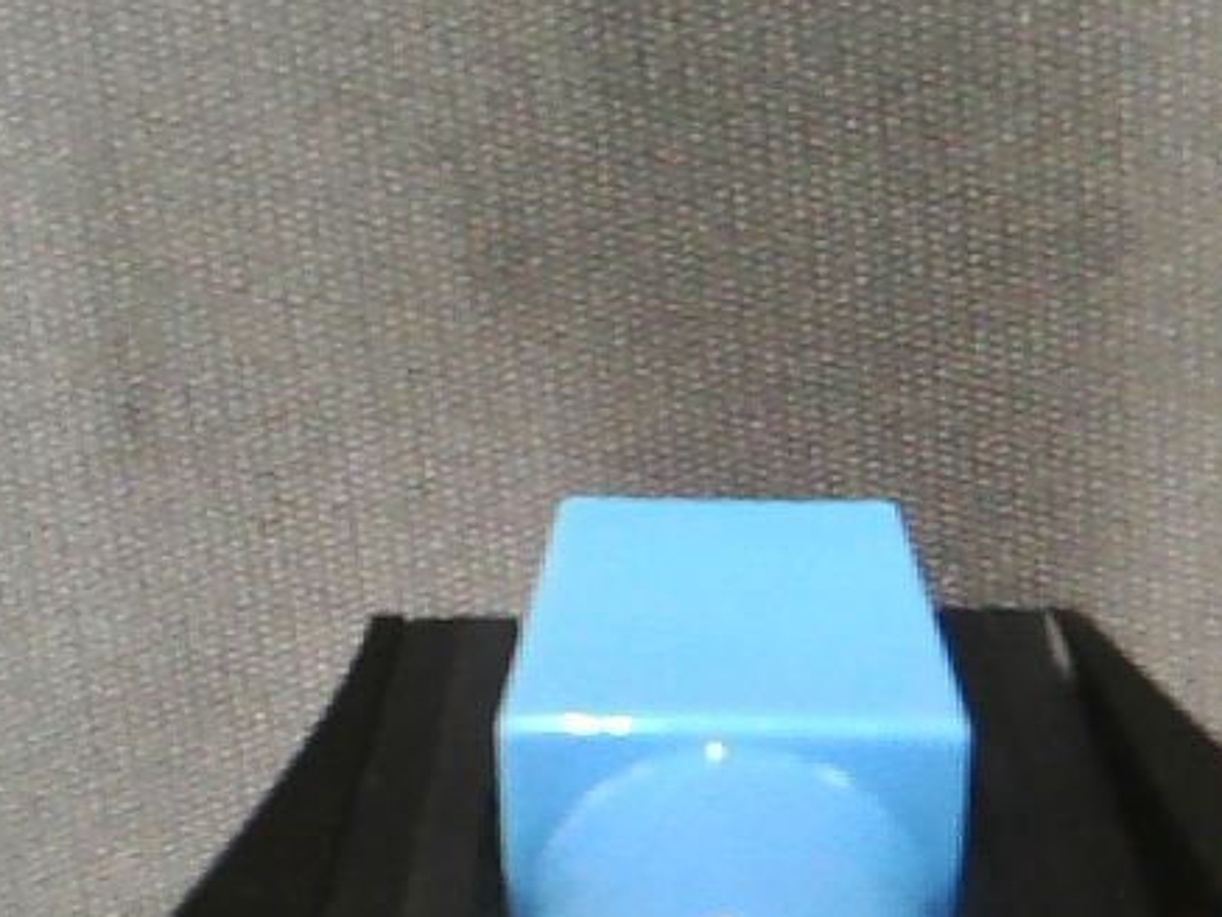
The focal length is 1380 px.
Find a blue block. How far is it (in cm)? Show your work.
Location: (736, 731)
Endpoints: (501, 778), (966, 778)
Size in the image = 966 − 501 = 465 px
Real size ≈ 2.8 cm
Depth = focal length × real size ÷ size in the image = 1380 × 2.8 ÷ 465 = 8.3 cm
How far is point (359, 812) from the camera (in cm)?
8.9
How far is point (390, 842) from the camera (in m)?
0.086
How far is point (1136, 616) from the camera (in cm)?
17.7
